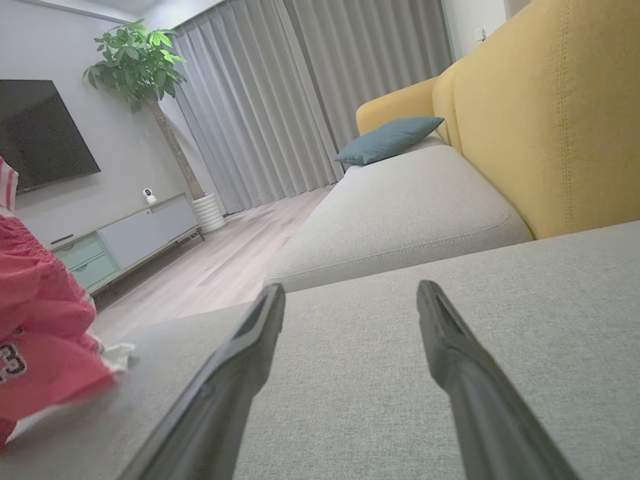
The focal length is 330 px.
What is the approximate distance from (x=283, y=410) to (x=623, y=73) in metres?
0.55

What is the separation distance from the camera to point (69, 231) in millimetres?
2509

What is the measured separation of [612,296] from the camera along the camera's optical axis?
240mm

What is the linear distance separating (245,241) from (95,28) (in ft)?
8.12

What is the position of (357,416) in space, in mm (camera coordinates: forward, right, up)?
(225, 26, -127)

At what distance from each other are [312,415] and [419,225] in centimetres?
47.1

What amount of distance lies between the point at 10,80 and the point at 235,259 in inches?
75.15

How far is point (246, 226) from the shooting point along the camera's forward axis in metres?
3.27

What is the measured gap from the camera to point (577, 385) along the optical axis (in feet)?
0.60

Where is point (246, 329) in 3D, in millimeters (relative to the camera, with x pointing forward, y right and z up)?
(90, -20, -25)

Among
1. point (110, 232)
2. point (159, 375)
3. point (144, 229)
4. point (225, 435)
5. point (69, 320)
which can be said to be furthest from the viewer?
point (144, 229)

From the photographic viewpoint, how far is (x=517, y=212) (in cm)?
64.0

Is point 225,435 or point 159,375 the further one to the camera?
point 159,375

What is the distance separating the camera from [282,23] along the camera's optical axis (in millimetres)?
3465

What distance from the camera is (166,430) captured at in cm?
6.2

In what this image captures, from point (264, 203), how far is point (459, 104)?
10.343 ft

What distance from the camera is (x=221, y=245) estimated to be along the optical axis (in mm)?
2856

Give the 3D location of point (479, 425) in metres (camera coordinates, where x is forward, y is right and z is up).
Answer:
(0.060, 0.032, -0.037)

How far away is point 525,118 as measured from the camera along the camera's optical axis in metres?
0.52

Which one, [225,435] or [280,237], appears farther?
[280,237]

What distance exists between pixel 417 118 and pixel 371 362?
1708mm

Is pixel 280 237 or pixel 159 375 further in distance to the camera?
pixel 280 237

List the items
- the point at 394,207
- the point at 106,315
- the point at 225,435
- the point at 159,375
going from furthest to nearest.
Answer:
1. the point at 106,315
2. the point at 394,207
3. the point at 159,375
4. the point at 225,435
